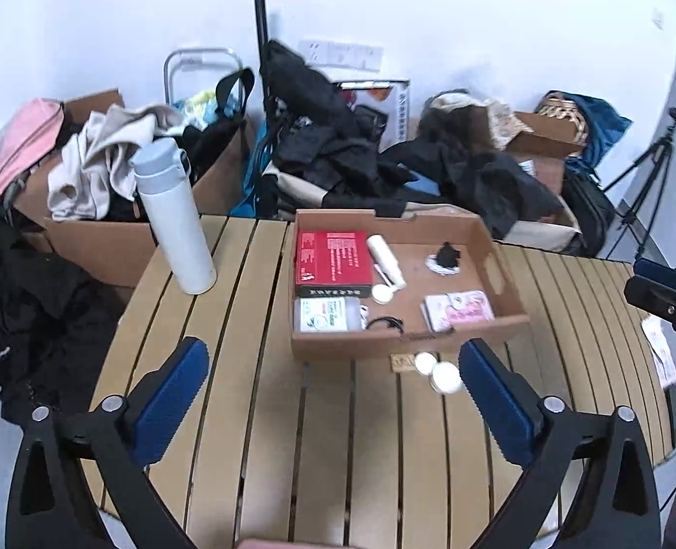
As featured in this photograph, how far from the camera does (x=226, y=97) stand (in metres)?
0.61

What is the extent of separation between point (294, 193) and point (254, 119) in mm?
422

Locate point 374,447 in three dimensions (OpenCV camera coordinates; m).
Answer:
(0.043, 0.201, 0.307)

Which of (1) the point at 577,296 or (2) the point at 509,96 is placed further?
(2) the point at 509,96

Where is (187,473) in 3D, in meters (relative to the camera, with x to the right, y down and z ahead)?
(-0.169, 0.234, 0.261)

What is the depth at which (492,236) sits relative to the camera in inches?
21.47

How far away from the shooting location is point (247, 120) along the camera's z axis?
0.80 metres

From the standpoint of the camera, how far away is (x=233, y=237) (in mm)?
497

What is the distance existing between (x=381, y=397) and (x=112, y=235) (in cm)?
58.4

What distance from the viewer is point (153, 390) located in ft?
0.23

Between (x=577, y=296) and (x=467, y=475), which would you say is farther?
(x=577, y=296)

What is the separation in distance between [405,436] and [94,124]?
3.033 feet

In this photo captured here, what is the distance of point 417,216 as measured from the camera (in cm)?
47.0

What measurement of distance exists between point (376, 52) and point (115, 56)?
934 mm

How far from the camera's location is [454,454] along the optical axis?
0.30 meters

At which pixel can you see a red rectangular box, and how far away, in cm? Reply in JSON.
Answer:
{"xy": [331, 255], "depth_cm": 43.6}

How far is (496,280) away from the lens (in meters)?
0.43

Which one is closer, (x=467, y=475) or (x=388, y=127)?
(x=467, y=475)
